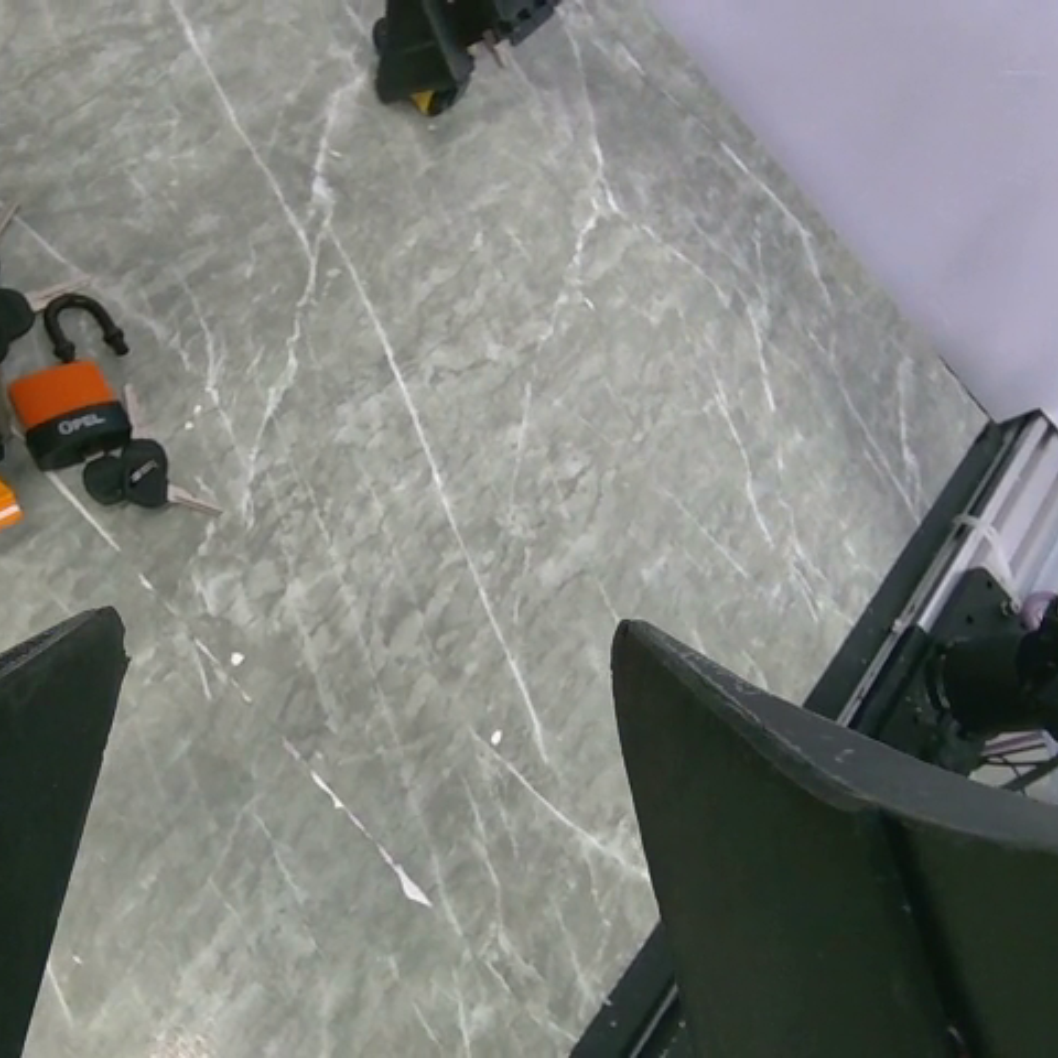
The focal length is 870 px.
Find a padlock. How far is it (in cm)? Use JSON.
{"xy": [73, 417], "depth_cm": 39.6}
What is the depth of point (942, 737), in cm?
55.8
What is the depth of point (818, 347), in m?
0.64
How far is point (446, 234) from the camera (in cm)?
53.9
